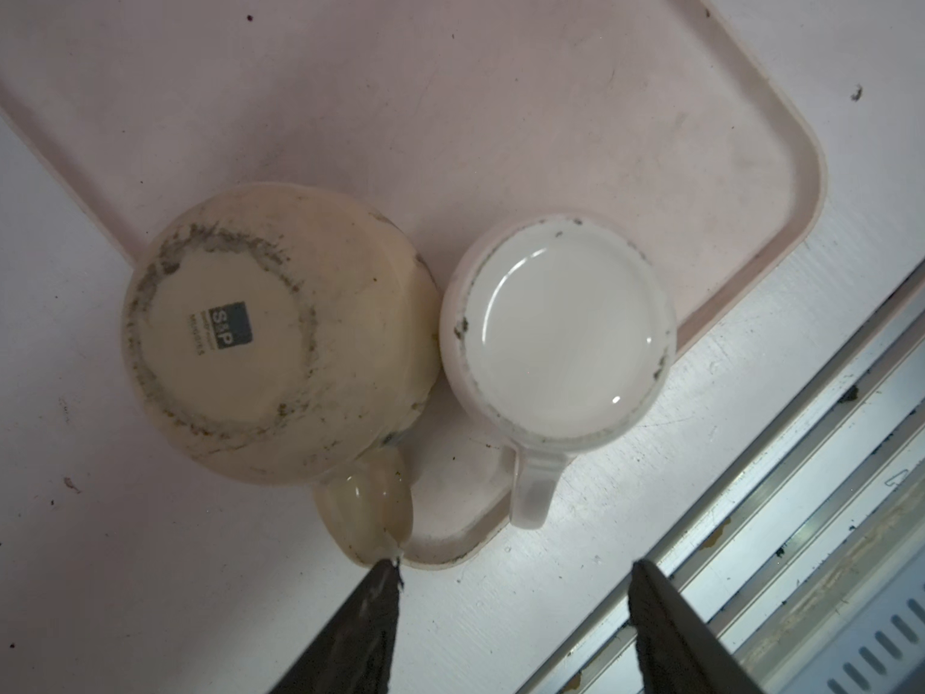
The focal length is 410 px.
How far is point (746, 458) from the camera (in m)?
0.203
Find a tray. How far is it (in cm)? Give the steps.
Location: (464, 112)
Endpoints: (57, 176), (823, 176)
Size in the image = 823 − 57 = 766 px
True size ≈ 36.7 cm
Distance = focal length × true size ÷ size in the image = 410 × 36.7 ÷ 766 = 19.6 cm
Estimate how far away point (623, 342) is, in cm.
9.6
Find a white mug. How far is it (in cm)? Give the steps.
Location: (556, 333)
Endpoints: (507, 224), (604, 444)
Size in the image = √((604 − 507)² + (444 − 224)²) = 240 px
True size ≈ 5.5 cm
Distance = focal length × true size ÷ size in the image = 410 × 5.5 ÷ 240 = 9.4 cm
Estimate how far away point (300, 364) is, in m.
0.112
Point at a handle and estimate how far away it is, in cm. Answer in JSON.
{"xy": [540, 466], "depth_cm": 11.1}
